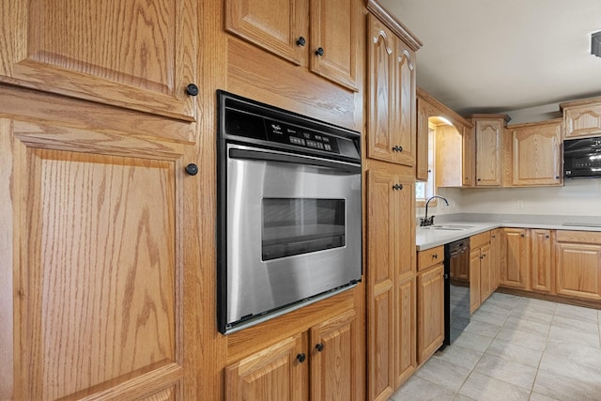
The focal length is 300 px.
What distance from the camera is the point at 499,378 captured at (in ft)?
6.78

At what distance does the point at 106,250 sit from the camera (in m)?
0.68

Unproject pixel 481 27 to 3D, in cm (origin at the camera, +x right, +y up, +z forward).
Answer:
(131, 125, 221)

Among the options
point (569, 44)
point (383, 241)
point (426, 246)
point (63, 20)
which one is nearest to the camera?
point (63, 20)

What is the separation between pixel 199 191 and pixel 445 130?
3771 mm

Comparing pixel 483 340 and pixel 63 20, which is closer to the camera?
pixel 63 20

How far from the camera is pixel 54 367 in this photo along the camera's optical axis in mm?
612

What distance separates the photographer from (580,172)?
140 inches

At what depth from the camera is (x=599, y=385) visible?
1979 mm

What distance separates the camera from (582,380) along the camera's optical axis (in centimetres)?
203

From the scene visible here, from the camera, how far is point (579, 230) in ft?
11.0

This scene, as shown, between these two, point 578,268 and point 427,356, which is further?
point 578,268

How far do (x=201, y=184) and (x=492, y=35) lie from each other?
257cm

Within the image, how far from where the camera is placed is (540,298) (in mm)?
3697

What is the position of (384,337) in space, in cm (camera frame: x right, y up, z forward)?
(45, -73, 162)

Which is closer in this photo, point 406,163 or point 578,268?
point 406,163

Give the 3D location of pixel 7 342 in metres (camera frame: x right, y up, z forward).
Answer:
(-0.54, -0.26, 0.56)

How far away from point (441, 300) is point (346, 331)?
1.30 metres

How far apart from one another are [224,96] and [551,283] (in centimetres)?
433

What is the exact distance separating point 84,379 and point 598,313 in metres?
4.55

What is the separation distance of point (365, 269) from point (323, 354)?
44cm

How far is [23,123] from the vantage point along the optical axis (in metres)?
0.57

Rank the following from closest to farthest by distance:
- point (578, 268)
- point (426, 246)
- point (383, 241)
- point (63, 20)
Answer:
point (63, 20)
point (383, 241)
point (426, 246)
point (578, 268)
